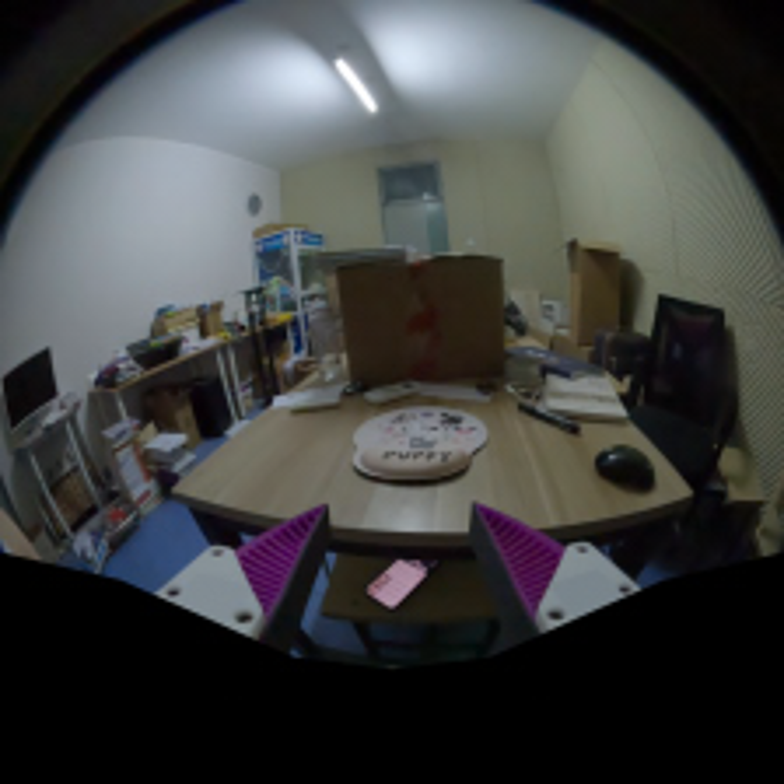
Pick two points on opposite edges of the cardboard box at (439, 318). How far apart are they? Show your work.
Physical size ≈ 40.4 cm
Edge pixels: (343, 323), (500, 315)
Size in pixels = sqrt((500 - 343)^2 + (323 - 315)^2) = 157 px
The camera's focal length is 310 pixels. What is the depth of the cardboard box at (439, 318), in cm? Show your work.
Depth = focal length * physical size / size in pixels = 310 * 40.4 / 157 = 79.8 cm
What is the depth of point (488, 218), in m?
3.415
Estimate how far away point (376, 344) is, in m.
0.779
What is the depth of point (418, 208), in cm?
359.4
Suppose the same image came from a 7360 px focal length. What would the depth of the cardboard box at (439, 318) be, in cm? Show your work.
Depth = focal length * physical size / size in pixels = 7360 * 40.4 / 157 = 1893.9 cm
